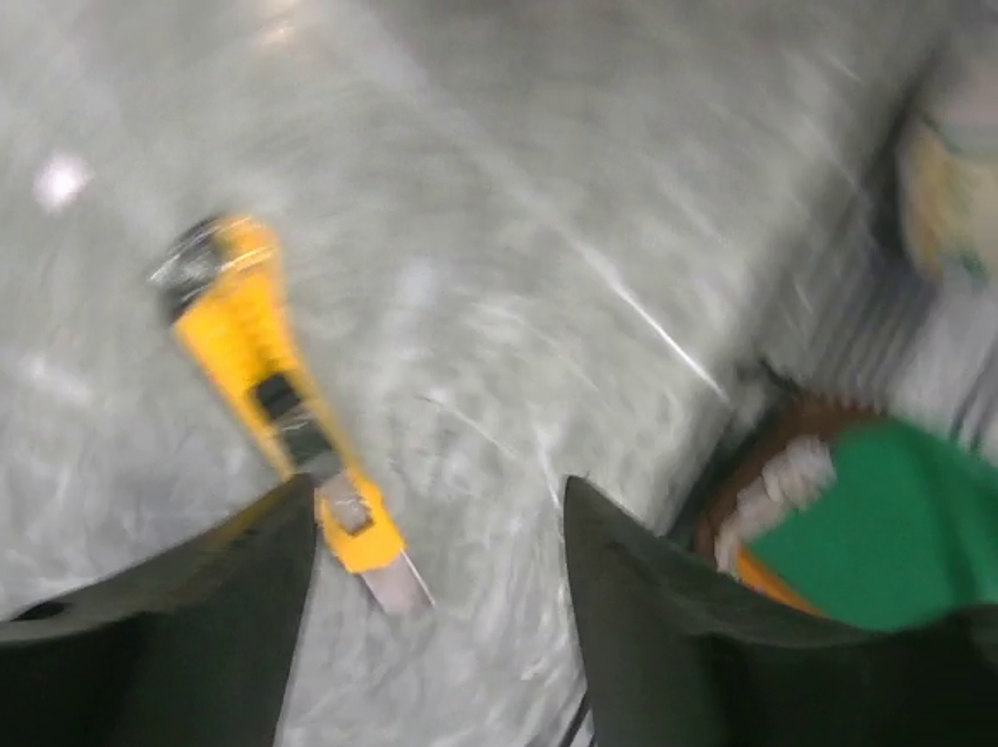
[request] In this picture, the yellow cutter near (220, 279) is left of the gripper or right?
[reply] left
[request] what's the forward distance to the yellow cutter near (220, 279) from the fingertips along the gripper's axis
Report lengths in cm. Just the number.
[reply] 6.8
